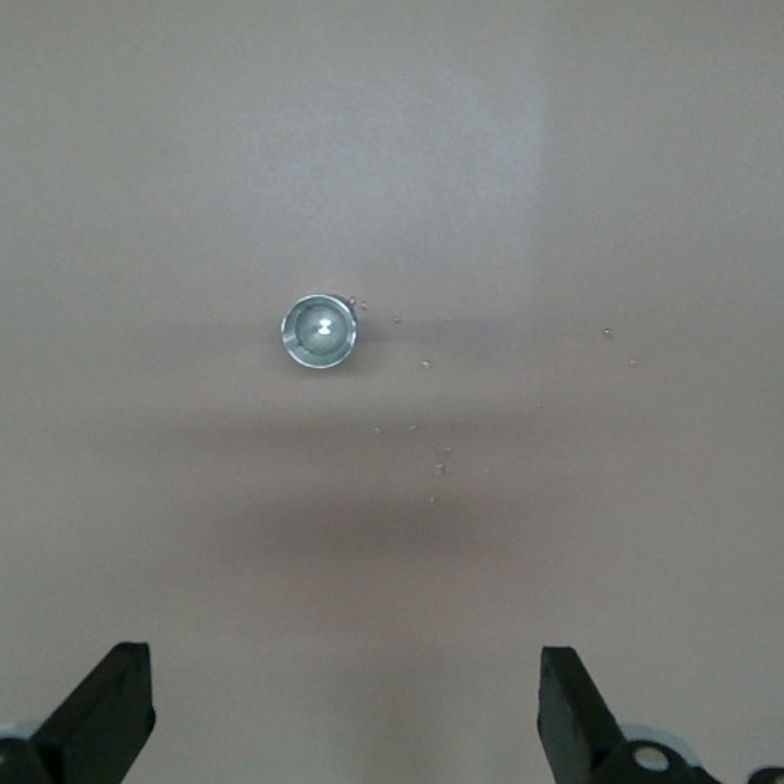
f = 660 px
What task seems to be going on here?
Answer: Possibly picking up a small round object
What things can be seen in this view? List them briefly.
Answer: Small round metallic-looking cup, clear droplets, plain pale surface, two black gripper fingers
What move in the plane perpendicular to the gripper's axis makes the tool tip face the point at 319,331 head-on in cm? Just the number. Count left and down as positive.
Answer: [4.9, -9.0]
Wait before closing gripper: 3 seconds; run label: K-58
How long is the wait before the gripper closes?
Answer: 3 seconds
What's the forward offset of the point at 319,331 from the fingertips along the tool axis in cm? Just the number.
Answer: 38.6
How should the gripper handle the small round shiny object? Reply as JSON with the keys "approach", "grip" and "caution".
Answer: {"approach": "from above, with the fingers open on either side", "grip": "gentle, on the outer sides", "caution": "keep it upright in case it holds liquid, and watch for slipping on wet spots"}
